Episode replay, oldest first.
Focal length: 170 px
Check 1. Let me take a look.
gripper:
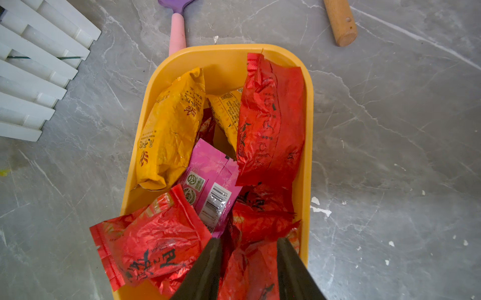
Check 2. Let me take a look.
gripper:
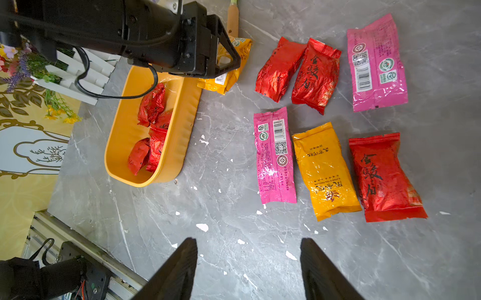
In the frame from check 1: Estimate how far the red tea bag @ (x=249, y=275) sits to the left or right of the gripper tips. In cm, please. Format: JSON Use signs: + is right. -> {"right_cm": 0.2}
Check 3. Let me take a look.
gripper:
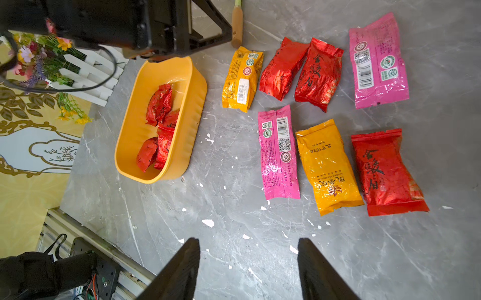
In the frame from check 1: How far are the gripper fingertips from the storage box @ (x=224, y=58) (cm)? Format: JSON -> {"result_cm": 16.2}
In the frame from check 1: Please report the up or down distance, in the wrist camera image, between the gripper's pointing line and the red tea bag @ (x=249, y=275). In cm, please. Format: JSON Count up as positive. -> {"up_cm": -2.1}
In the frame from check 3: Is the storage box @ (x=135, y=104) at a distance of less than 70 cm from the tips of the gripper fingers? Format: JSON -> {"result": true}
